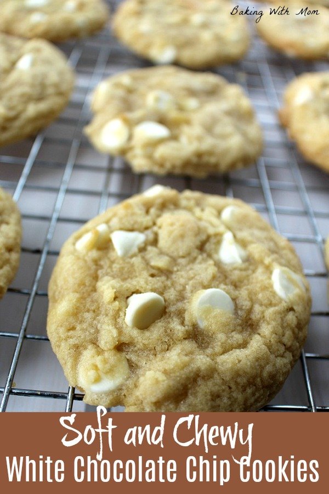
width of the cookie near (179,306) in scene - 0.067 m
the white chocolate chip near (103,371) length estimate - 0.012 m
the white chocolate chip near (103,371) distance from lens - 0.158 m
camera range to the cookie near (179,306) - 0.171 m
the cookie near (179,306)–the white chocolate chip near (103,371) distance - 0.027 m
